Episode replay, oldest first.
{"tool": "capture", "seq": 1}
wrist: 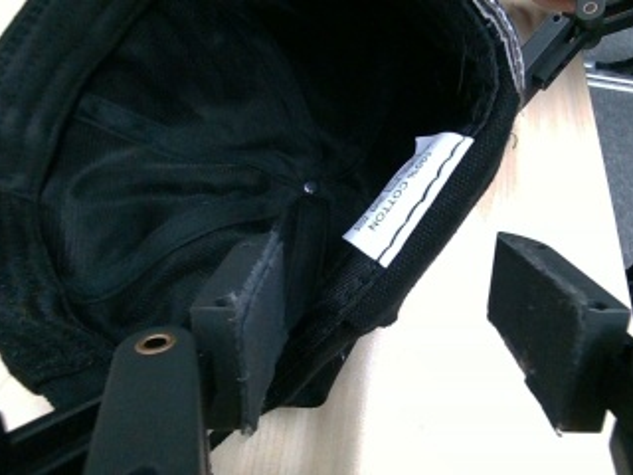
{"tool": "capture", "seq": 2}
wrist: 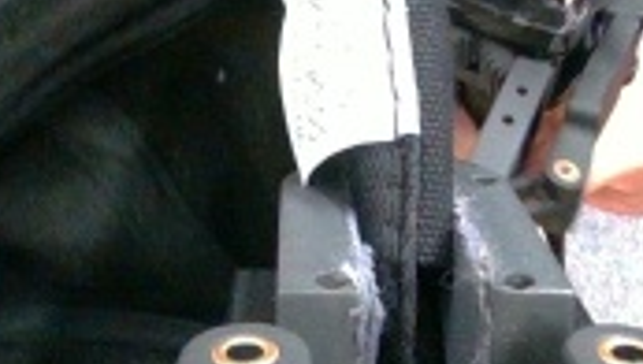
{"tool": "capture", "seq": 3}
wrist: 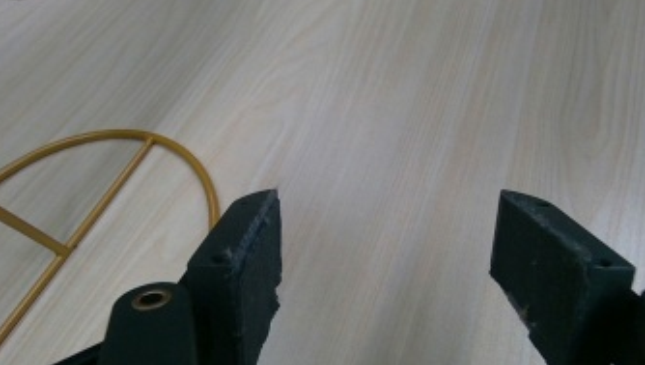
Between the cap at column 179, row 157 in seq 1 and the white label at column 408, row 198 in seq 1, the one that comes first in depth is the white label.
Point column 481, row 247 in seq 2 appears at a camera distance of 88 millimeters.
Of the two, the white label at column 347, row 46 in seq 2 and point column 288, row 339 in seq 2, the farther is the white label at column 347, row 46 in seq 2.
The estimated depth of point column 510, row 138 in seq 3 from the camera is 215 millimeters.
